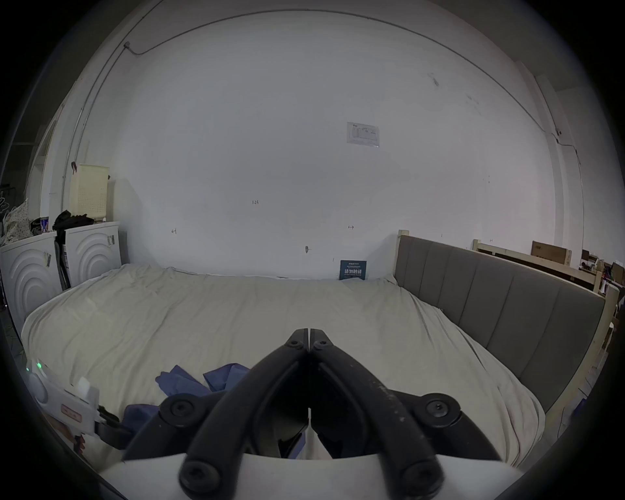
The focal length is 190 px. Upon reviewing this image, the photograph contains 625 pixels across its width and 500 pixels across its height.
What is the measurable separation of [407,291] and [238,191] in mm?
1158

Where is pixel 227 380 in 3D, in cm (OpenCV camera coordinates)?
(-19.7, 29.8, 32.7)

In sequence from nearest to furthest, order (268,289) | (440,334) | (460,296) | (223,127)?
(440,334), (460,296), (268,289), (223,127)

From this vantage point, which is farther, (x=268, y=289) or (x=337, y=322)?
(x=268, y=289)

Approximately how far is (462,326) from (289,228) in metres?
1.034

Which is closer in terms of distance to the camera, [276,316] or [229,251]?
[276,316]

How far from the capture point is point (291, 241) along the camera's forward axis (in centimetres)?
116.2

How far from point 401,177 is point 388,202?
0.712 ft

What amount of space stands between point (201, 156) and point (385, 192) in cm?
129.1

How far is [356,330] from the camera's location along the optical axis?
1.901 ft

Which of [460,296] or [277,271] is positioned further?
[277,271]

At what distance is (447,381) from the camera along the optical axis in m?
0.308

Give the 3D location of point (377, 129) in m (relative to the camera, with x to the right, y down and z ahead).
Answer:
(0.443, -0.838, 1.050)

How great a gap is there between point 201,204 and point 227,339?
0.973 metres

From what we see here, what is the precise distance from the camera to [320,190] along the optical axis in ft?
3.662

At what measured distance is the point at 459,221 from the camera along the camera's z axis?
1.184 m

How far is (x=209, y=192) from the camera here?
1080 millimetres

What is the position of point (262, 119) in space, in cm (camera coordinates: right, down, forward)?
(-33.9, -87.9, 100.8)

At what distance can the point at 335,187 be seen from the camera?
111.6cm

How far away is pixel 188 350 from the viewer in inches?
15.66

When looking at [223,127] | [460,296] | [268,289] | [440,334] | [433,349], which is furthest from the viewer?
[223,127]

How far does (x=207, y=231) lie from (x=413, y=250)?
1283mm

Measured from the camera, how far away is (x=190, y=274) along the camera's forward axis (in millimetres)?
1002
